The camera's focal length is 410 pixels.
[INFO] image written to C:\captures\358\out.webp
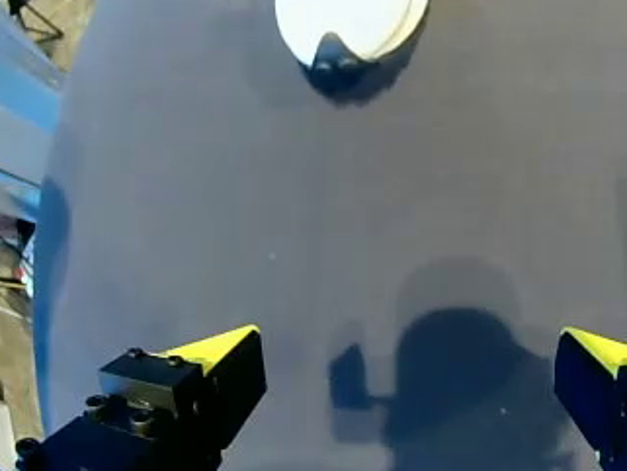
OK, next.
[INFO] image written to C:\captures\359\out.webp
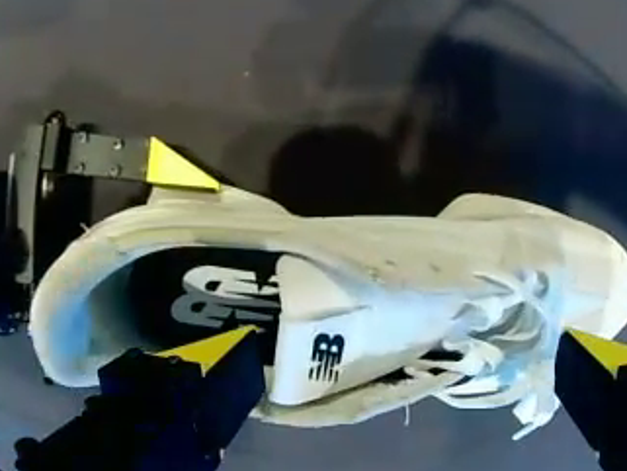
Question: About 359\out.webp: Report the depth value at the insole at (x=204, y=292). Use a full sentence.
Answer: The distance between the lens and the insole at (x=204, y=292) is 7.3 inches.

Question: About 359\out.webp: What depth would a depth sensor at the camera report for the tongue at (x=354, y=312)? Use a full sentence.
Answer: Seen from the camera, the tongue at (x=354, y=312) lies at a depth of 4.7 inches.

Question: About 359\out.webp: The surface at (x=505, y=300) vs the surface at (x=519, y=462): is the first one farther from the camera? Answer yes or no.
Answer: no

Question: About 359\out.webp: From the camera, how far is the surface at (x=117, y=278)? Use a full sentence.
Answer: Along the camera's viewing axis, the surface at (x=117, y=278) is 6.7 inches out.

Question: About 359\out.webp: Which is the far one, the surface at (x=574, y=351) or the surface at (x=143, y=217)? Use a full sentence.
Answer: Of the pair the surface at (x=574, y=351) and the surface at (x=143, y=217), the one farther out is the surface at (x=143, y=217).

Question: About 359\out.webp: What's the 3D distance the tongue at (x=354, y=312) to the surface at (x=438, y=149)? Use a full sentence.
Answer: In the real scene, the tongue at (x=354, y=312) and the surface at (x=438, y=149) are separated by 5.4 inches, point to point.

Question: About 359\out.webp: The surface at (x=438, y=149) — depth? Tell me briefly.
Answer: The surface at (x=438, y=149) is at a depth of 8.7 inches.

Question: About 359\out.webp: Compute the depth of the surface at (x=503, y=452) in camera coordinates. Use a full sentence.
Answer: Seen from the camera, the surface at (x=503, y=452) lies at a depth of 9.8 inches.

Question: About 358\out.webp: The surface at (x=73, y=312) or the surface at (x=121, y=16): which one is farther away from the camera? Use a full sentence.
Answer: Comparing how far the surface at (x=73, y=312) and the surface at (x=121, y=16) are from the camera, the farther is the surface at (x=121, y=16).

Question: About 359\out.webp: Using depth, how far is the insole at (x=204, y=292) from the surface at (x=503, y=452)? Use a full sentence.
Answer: In the real scene, the insole at (x=204, y=292) and the surface at (x=503, y=452) are separated by 9.2 inches, point to point.

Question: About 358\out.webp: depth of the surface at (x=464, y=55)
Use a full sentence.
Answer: Seen from the camera, the surface at (x=464, y=55) lies at a depth of 9.4 inches.

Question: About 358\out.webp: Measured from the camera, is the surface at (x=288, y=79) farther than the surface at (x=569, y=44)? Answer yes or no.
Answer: yes

